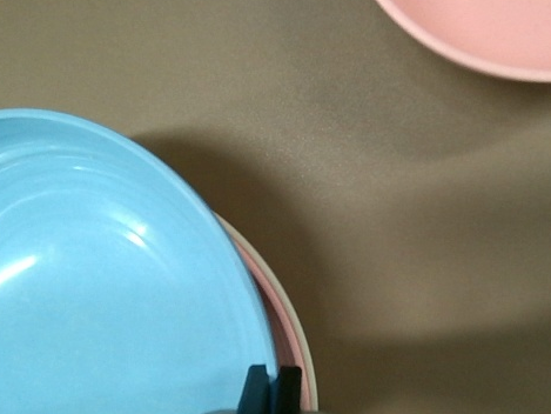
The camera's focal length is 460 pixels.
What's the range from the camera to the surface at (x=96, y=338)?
about 18.2 cm
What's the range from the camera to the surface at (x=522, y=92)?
about 16.9 cm
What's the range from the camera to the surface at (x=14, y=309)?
about 18.7 cm
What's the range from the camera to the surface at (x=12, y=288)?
about 18.6 cm
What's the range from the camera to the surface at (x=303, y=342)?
about 17.8 cm
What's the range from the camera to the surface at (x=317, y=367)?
about 20.1 cm
